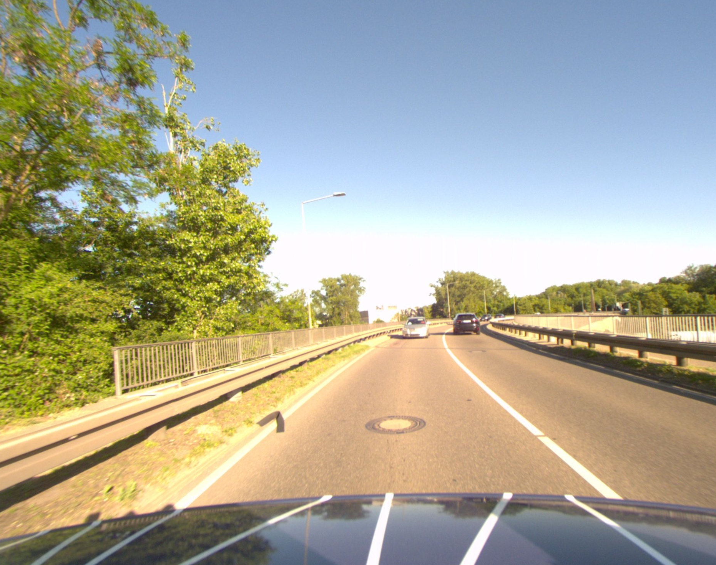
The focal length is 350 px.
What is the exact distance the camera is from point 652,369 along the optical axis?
728cm

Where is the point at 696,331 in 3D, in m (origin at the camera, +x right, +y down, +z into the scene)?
(10.40, 1.46, 9.68)

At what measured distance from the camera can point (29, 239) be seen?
8342 mm

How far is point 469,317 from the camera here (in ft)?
75.9

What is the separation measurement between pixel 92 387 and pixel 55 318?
1621mm

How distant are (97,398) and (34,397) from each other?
1.45 metres

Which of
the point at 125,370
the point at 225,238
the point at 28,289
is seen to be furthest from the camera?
the point at 225,238

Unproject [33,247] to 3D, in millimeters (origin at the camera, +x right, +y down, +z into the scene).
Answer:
(-6756, -672, 8187)

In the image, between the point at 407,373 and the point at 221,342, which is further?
the point at 221,342

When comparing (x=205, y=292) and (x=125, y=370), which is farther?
(x=205, y=292)

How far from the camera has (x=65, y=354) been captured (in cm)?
810

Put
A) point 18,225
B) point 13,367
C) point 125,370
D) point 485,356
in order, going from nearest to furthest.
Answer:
point 13,367
point 18,225
point 125,370
point 485,356

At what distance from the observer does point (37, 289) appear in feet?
24.4

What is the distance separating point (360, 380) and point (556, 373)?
5.13 meters

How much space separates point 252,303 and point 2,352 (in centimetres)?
1620

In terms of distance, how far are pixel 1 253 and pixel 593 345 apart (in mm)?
14528

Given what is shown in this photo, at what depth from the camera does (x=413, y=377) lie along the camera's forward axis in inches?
345

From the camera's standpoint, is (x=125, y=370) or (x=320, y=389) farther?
(x=125, y=370)

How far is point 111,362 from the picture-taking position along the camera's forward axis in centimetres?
831

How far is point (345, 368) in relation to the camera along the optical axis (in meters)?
11.3

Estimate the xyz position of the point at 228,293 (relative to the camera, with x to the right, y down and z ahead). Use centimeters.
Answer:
(-426, 43, 1234)

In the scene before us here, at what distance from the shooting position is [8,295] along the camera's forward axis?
6964 millimetres

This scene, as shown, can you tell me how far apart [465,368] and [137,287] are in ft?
38.3
